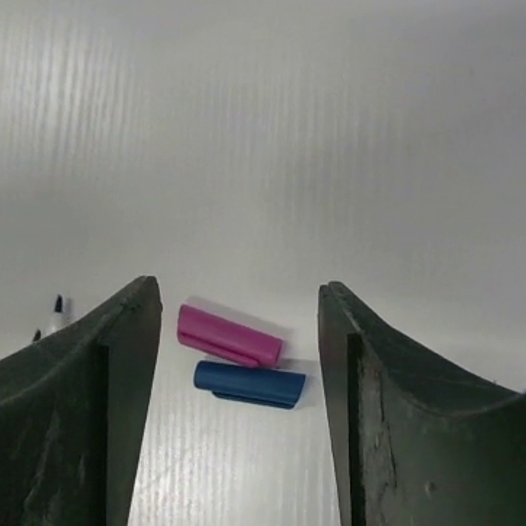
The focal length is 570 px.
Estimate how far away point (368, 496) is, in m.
0.081
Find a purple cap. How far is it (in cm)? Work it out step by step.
Pixel: (236, 342)
Edge pixels: (178, 322), (277, 356)
Apparent size = √((277 - 178)² + (356 - 322)²) = 105 px
True size ≈ 4.0 cm
Distance = focal length · true size / apparent size = 570 · 4.0 / 105 = 21.7 cm
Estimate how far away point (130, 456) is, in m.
0.118
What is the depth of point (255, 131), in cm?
22.5
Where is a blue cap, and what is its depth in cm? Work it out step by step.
Pixel: (257, 385)
Edge pixels: (193, 377), (300, 392)
Apparent size = √((300 - 193)² + (392 - 377)²) = 108 px
True size ≈ 4.0 cm
Distance = focal length · true size / apparent size = 570 · 4.0 / 108 = 21.1 cm
